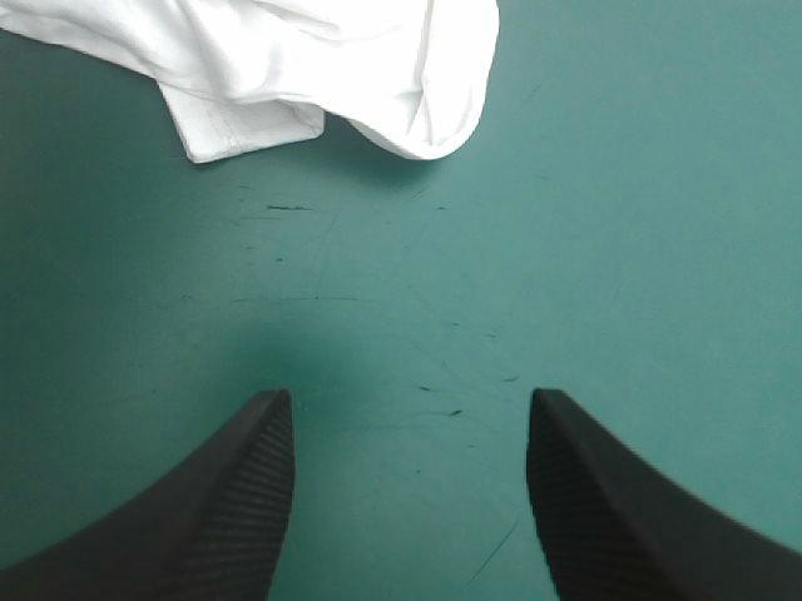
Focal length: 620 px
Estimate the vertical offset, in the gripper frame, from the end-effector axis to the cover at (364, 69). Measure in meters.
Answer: 0.058 meters up
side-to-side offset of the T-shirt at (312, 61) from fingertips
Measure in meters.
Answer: 0.045 meters left
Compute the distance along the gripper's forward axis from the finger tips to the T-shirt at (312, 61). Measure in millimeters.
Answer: 220 millimeters
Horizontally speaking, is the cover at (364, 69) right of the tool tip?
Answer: no
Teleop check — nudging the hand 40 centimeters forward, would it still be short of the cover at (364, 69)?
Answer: no
